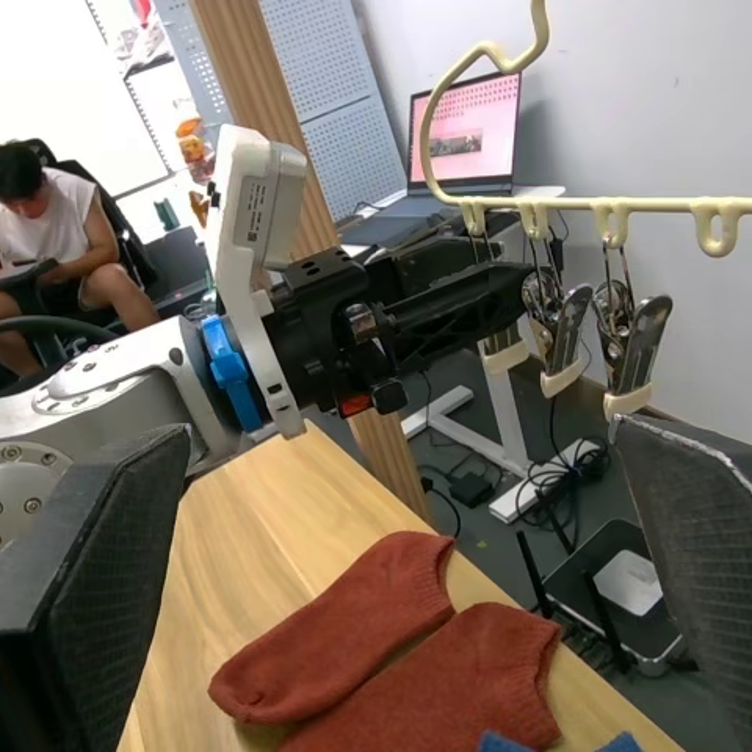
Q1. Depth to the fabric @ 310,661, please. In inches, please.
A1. ~15.8 in.

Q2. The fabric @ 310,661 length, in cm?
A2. ~18.0 cm.

